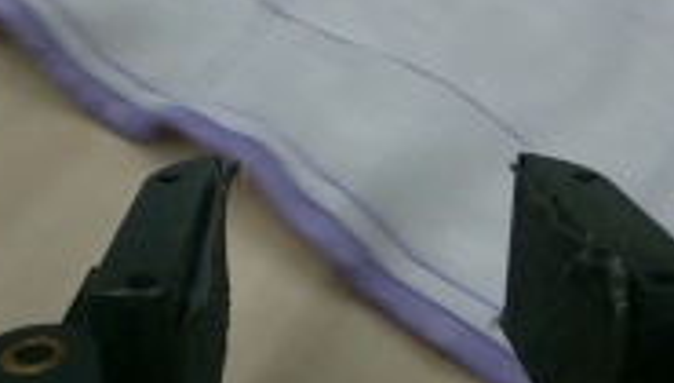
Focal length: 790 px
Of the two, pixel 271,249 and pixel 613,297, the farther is pixel 271,249.
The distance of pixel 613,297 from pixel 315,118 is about 10 cm.
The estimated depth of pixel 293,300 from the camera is 14 cm.
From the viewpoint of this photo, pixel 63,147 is 15 cm away.
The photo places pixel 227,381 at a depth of 14 cm.
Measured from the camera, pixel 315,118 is 16 cm away.
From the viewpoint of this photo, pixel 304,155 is 16 cm away.
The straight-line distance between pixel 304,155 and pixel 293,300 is 3 cm.
